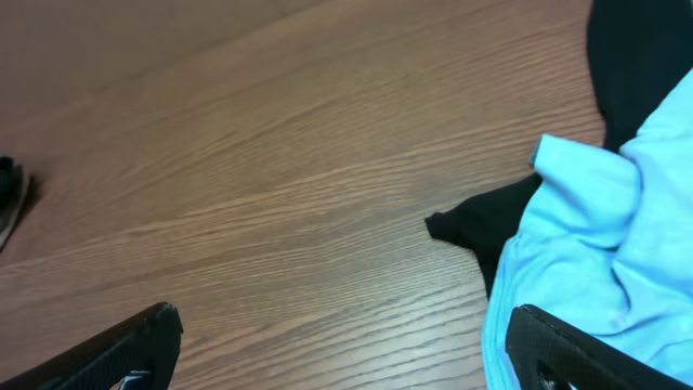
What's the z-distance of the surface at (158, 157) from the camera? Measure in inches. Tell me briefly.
About 21.4 inches.
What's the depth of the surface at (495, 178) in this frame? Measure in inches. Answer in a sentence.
The surface at (495, 178) sits about 14.0 inches away.
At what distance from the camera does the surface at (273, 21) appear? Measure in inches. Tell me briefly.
25.2 inches, roughly.
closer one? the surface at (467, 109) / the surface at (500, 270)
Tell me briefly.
The surface at (500, 270), I think.
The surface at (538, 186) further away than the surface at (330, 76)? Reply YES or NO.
NO
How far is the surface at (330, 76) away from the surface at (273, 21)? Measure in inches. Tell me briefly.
8.7 inches
